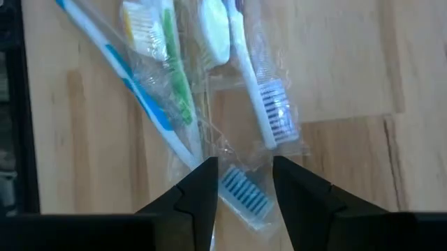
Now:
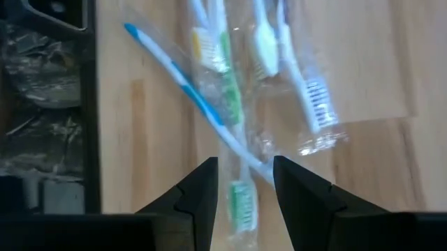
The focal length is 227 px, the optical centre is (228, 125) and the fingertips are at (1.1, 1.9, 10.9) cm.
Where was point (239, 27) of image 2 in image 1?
[184, 1]
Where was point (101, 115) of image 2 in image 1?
[34, 114]
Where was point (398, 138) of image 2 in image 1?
[381, 137]
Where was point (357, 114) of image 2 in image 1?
[331, 112]
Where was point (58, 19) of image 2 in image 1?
out of view
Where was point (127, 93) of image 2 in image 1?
[63, 88]
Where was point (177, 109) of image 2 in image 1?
[121, 106]
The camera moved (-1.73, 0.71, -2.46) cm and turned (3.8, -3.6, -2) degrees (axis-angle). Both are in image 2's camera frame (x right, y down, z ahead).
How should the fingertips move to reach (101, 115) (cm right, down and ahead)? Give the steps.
Same point in image 1: (34, 114)
Lens distortion: small
With the camera's turn undone = (34, 114) rotated by (-3.8, 3.6, 2) degrees = (58, 123)
Parallax in x = 58 - 101 = -43 px
Pixels from centre = 58 - 228 = -170 px
Depth = (focal length * move right - pixels from centre * move ahead) / parallax = (227 * (-1.73) - (-170) * (-2.46)) / (-43) = (-392.71 - 418.2) / (-43) = -810.91 / (-43) = 18.9 cm
Right of the camera = (x - centre x) * depth / focal length = (101 - 228) * 18.9 / 227 = -10.6 cm
Down from the camera = (y - centre y) * depth / focal length = (115 - 125) * 18.9 / 227 = -0.8 cm
Offset = (right, down, depth) - fingertips = (-10.6, -0.8, 18.9) - (1.1, 1.9, 10.9) = (-11.7, -2.7, 8.0) cm
Would the fingertips close on that exact spot? no
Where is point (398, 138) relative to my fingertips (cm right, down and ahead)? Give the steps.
Same point in image 1: (381, 137)
Lens distortion: small
With the camera's turn undone = (381, 137) rotated by (-3.8, 3.6, 2) degrees = (403, 159)
Parallax in y = 159 - 138 = 21 px
Pixels from centre = 159 - 125 = 34 px
Depth = (focal length * move down - pixels from centre * move ahead) / parallax = (227 * 0.71 - 34 * (-2.46)) / 21 = (161.17 - (-83.64)) / 21 = 244.81 / 21 = 11.7 cm
Right of the camera = (x - centre x) * depth / focal length = (398 - 228) * 11.7 / 227 = 8.8 cm
Down from the camera = (y - centre y) * depth / focal length = (138 - 125) * 11.7 / 227 = 0.7 cm
Offset = (right, down, depth) - fingertips = (8.8, 0.7, 11.7) - (1.1, 1.9, 10.9) = (7.7, -1.2, 0.8) cm
Would the fingertips close on that exact spot? no
